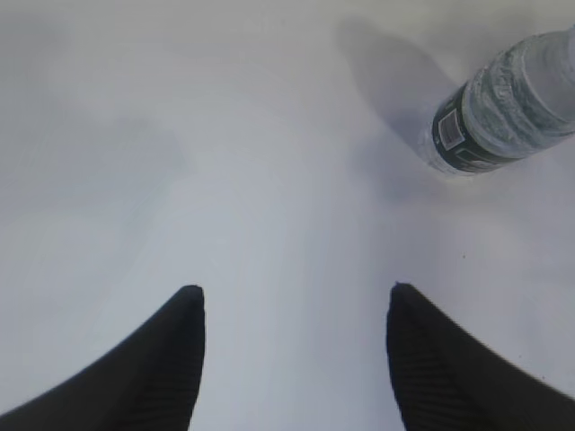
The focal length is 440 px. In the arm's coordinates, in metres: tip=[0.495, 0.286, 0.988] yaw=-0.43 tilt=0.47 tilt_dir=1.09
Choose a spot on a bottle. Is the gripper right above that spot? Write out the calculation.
Bottle: at (512, 112)
Where the gripper would land: (284, 272)
Offset right in the picture ≈ 0.115 m
Offset up in the picture ≈ 0.089 m
Picture right, in the arm's axes = (cos(yaw), sin(yaw)) = (cos(-0.43), sin(-0.43)) = (0.909, -0.417)
Picture up, in the arm's axes = (-sin(yaw), cos(yaw)) = (0.417, 0.909)
Move = offset right · picture right + offset up · picture up = 0.115 · (0.909, -0.417) + 0.089 · (0.417, 0.909) = (0.142, 0.033) m
New position = tip + move = (0.495, 0.286) + (0.142, 0.033) = (0.637, 0.319) m
Distance to move = √(0.142² + 0.033²) = 0.146 m
Lined up (within 0.02 m)? 0.146 ≥ 0.02, so no
